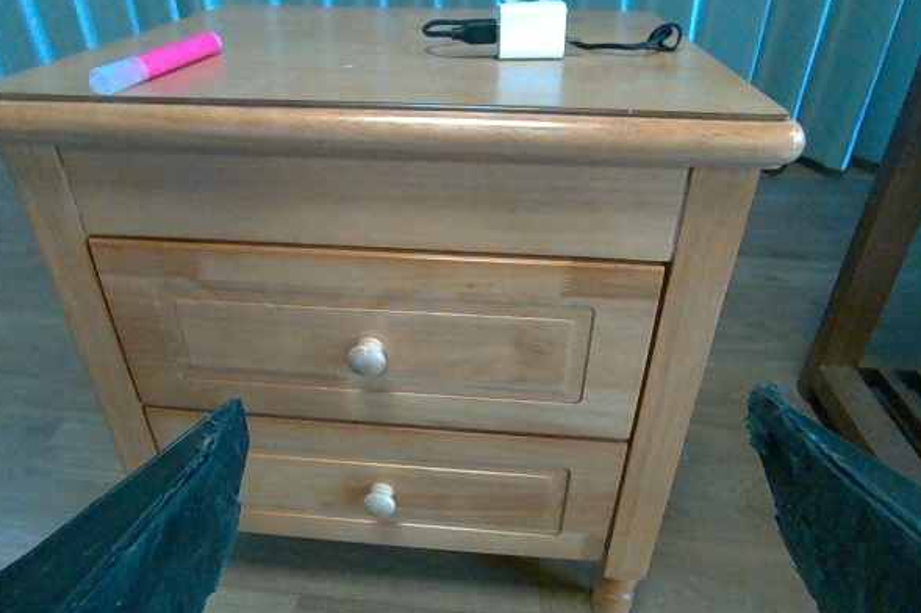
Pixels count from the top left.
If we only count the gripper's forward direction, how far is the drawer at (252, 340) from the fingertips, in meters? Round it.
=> Around 0.28 m
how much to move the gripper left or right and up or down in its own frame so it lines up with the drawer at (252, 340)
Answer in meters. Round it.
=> Left by 0.14 m; down by 0.19 m
